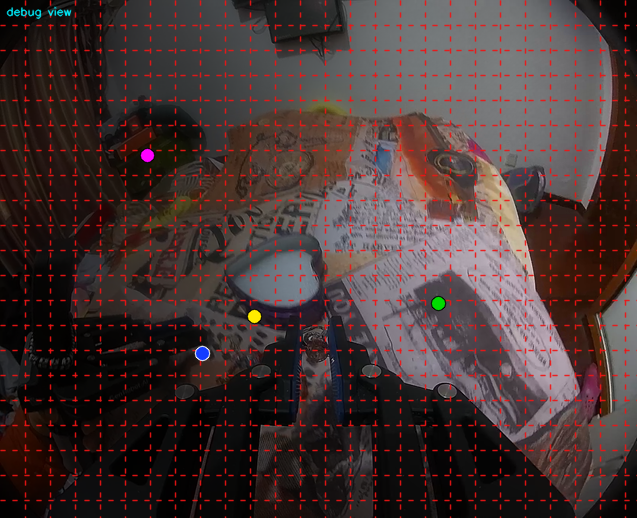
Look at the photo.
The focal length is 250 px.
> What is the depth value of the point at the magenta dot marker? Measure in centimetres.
approximately 120.1 cm
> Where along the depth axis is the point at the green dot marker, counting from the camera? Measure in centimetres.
approximately 20.1 cm
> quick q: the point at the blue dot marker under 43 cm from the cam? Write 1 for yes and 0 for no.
1
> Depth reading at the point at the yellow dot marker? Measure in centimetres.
approximately 22.5 cm
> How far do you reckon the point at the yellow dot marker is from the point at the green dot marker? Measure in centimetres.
approximately 17.1 cm
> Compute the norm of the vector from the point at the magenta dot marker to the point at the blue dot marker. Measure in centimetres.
approximately 157.0 cm
